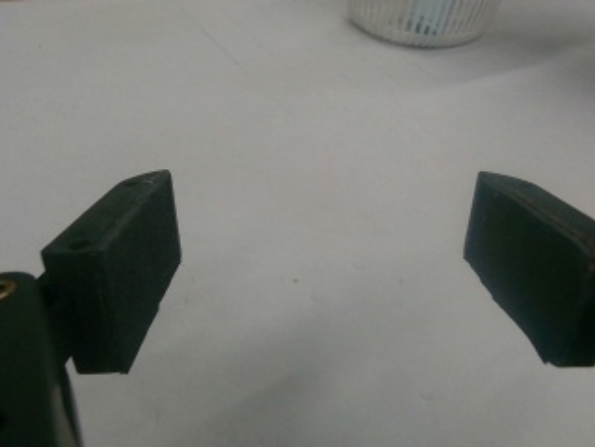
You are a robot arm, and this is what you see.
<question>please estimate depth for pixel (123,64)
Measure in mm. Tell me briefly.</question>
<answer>In this image, the depth of pixel (123,64) is roughly 261 millimeters.</answer>
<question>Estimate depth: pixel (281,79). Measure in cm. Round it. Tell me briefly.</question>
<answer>Seen from the camera, pixel (281,79) lies at a depth of 27 centimeters.</answer>
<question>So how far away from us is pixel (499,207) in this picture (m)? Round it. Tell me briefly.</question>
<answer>In this image, the depth of pixel (499,207) is roughly 0.09 meters.</answer>
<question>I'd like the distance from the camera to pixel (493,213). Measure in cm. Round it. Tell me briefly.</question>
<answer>The camera sees pixel (493,213) at a depth of 10 centimeters.</answer>
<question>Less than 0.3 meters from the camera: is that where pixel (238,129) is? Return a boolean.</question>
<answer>true</answer>
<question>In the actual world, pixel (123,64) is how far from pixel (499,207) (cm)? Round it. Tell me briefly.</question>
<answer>The estimated distance from pixel (499,207) to pixel (123,64) is 25 centimeters.</answer>
